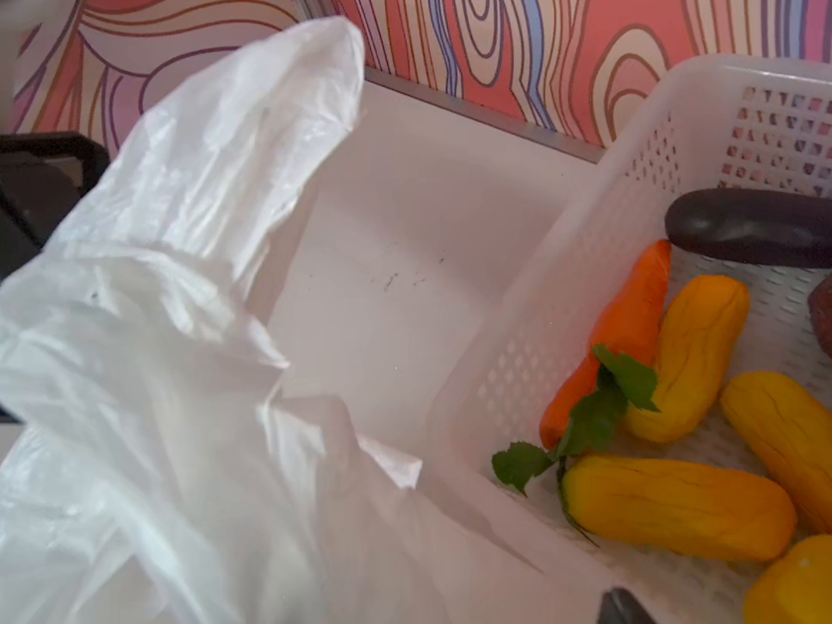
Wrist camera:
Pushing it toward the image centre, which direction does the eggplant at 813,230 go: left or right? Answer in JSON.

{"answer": "left"}

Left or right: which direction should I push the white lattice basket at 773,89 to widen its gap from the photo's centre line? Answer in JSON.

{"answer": "right"}

